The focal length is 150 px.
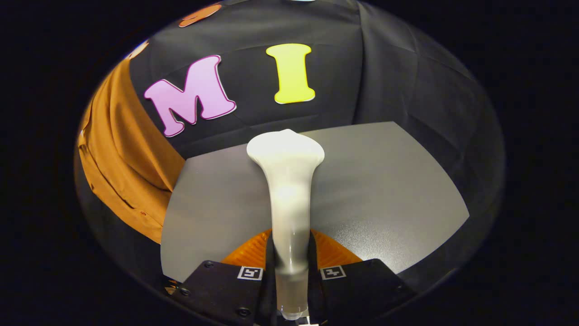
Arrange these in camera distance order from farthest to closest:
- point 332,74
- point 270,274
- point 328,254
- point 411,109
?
point 332,74 > point 411,109 > point 328,254 > point 270,274

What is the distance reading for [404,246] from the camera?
106 millimetres

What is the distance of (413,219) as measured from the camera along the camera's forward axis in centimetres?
12.4

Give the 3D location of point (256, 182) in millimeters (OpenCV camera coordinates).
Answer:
(-52, 21, 201)

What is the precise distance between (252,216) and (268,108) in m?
0.53

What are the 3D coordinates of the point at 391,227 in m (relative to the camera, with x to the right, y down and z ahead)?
(0.109, 0.074, 0.127)

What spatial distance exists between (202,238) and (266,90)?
568 millimetres

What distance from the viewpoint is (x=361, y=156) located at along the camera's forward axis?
20.6cm

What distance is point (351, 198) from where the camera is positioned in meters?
0.16

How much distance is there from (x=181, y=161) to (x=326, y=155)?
31.9 centimetres

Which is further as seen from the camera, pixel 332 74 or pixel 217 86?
pixel 332 74

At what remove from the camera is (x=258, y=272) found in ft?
0.20

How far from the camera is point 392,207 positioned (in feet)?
0.47

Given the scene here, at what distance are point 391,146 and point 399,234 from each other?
0.541ft

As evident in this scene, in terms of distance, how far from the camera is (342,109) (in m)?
0.64

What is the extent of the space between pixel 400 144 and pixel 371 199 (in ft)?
0.47

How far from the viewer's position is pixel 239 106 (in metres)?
0.51

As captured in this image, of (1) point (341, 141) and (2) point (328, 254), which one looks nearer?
(2) point (328, 254)

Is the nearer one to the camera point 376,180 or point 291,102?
point 376,180

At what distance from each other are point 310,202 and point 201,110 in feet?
1.94

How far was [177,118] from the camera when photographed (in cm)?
45.2

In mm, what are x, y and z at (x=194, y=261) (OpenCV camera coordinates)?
(-124, 133, 115)

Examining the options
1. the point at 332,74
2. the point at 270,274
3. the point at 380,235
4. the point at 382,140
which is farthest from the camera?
the point at 332,74
